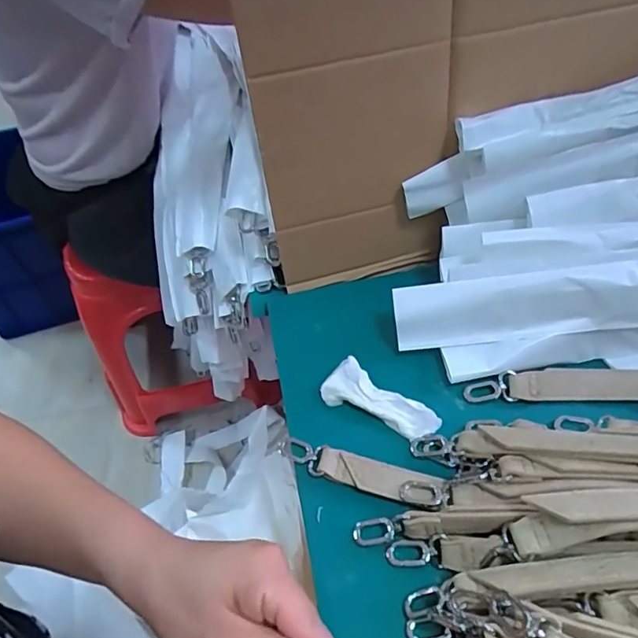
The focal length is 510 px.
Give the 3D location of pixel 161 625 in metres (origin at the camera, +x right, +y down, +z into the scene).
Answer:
(-0.080, 0.155, 0.261)

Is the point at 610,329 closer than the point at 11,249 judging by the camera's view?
Yes

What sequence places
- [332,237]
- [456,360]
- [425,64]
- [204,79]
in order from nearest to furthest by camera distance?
[425,64] → [456,360] → [332,237] → [204,79]

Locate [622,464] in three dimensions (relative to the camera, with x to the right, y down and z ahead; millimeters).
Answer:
(199, 95, 339)

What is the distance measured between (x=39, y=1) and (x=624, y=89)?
1.992 ft

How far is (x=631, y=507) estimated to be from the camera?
302 mm

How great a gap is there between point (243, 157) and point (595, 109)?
0.33 metres

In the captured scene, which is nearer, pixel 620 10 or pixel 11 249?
pixel 620 10

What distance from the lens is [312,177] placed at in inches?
17.57

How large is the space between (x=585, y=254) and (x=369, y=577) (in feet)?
0.99

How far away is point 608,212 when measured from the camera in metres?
0.43

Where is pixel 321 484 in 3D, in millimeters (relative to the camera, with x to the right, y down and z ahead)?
(2, 127, 396)

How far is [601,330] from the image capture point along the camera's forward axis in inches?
16.82

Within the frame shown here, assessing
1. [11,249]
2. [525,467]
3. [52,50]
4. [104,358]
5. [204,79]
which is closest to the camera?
[525,467]

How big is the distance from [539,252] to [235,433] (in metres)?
0.96

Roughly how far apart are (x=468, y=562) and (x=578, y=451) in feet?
0.35

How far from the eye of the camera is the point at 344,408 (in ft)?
1.43

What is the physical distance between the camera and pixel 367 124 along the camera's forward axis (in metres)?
0.42

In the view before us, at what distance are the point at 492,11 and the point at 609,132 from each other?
0.13 meters

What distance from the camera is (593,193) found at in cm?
43.2

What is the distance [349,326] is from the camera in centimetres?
47.5

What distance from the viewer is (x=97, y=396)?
4.696 feet

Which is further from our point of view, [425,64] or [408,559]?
[425,64]
